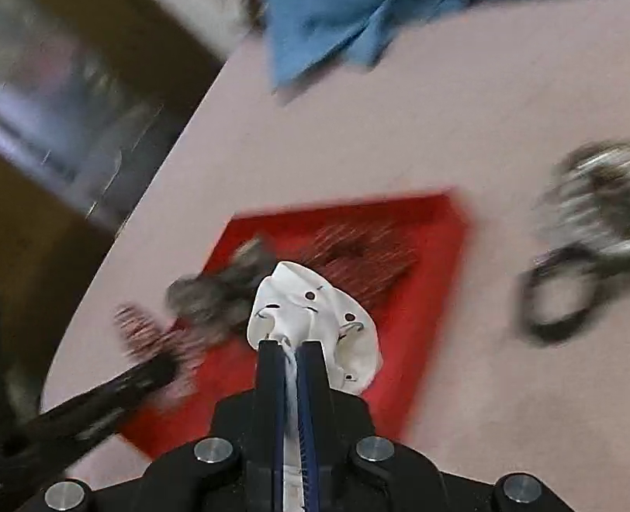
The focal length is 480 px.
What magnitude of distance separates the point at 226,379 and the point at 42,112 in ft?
3.098

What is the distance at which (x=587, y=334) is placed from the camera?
0.718 feet

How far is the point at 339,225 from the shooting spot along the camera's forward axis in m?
0.354

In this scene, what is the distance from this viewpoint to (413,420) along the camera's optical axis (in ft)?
0.845

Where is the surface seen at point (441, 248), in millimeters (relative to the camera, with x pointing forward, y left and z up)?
(280, -77, 4)

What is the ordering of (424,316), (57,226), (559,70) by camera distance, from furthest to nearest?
(57,226), (559,70), (424,316)

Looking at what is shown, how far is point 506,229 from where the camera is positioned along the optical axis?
0.952 ft

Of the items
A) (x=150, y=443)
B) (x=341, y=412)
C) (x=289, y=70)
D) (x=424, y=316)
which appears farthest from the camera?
(x=289, y=70)

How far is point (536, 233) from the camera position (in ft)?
0.898

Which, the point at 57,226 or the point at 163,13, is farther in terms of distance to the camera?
the point at 163,13

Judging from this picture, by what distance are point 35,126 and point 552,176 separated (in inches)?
43.10

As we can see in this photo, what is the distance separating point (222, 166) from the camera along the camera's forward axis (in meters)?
0.632

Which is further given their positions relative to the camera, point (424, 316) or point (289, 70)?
point (289, 70)

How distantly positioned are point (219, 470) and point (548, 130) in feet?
1.060

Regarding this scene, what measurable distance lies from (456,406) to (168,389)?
0.186 m

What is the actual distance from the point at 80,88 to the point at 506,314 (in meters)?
1.125

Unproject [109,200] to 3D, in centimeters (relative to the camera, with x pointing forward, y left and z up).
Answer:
(110.0, 50.9, 13.4)

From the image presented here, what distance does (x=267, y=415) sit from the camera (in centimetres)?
8.8

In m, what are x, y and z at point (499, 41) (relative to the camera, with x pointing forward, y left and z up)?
(0.395, -0.178, 0.200)

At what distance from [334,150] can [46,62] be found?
908 millimetres

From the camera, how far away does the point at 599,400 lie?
0.645 ft

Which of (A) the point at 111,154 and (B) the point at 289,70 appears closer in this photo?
(B) the point at 289,70

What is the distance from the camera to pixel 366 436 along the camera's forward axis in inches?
3.26
